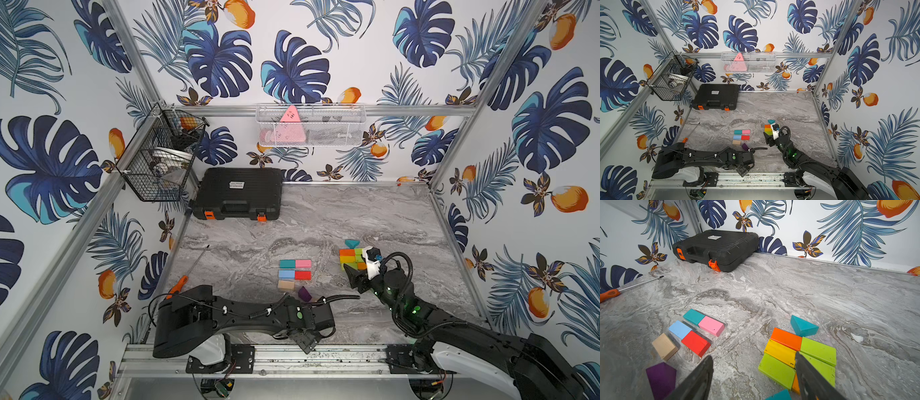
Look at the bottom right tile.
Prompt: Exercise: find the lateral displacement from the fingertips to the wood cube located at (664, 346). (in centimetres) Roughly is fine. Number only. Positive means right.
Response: -20

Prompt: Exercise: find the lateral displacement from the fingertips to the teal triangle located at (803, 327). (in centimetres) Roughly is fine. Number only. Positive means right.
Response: +10

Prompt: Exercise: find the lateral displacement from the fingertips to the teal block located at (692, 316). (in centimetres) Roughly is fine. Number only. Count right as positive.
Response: -17

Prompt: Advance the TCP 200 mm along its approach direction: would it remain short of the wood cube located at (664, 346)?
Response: No

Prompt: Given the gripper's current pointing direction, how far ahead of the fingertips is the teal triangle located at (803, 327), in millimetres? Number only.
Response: 123

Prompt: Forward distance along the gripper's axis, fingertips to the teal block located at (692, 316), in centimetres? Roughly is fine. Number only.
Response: 18

